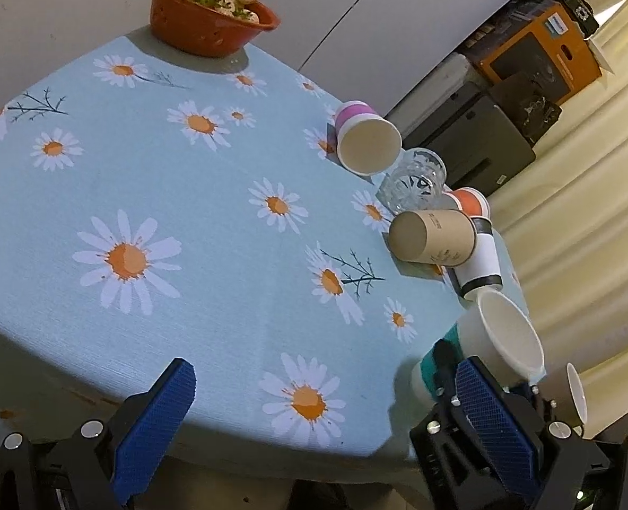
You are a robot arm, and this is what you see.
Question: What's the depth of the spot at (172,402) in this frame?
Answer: I'd say 90 mm.

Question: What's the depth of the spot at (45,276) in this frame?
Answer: I'd say 126 mm.

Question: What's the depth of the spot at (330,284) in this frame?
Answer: I'd say 252 mm.

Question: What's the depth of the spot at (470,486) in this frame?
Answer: I'd say 127 mm.

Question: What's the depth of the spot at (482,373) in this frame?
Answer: I'd say 91 mm.

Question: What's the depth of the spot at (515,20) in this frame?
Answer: I'd say 958 mm.

